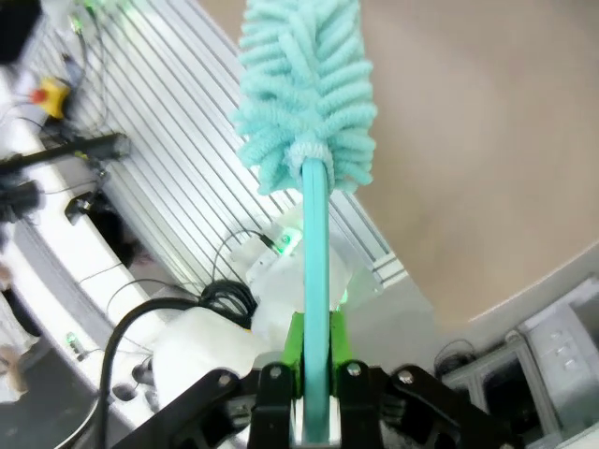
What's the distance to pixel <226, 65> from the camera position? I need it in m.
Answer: Approximately 0.555 m
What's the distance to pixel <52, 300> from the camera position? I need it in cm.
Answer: Approximately 79.2 cm
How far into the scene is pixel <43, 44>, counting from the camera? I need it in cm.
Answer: Approximately 60.9 cm
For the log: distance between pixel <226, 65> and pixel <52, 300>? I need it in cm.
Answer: Approximately 80.9 cm
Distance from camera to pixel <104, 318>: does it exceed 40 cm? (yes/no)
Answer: Yes
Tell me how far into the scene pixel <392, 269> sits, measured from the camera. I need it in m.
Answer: Approximately 0.622 m
